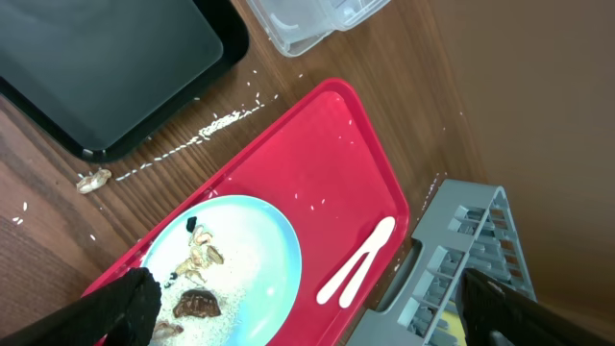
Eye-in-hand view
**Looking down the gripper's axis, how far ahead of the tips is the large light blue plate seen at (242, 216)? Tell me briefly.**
Close to 21.4 centimeters.

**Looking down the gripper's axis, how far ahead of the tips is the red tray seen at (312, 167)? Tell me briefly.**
Close to 29.9 centimeters.

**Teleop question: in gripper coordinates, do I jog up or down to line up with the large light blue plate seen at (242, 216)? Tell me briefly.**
Go down.

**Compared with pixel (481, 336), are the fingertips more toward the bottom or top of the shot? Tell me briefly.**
The fingertips are closer to the top edge than pixel (481, 336).

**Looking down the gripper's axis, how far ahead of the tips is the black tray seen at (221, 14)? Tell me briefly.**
Close to 26.5 centimeters.

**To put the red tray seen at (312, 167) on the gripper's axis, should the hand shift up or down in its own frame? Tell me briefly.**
The gripper should go down.

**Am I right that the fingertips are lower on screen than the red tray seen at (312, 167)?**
Yes.

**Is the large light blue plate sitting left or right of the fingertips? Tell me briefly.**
left

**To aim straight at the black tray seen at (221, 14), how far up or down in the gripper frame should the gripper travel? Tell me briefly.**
Just 7.8 centimeters up.

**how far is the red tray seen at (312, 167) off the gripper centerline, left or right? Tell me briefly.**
Probably 0.7 centimeters right.

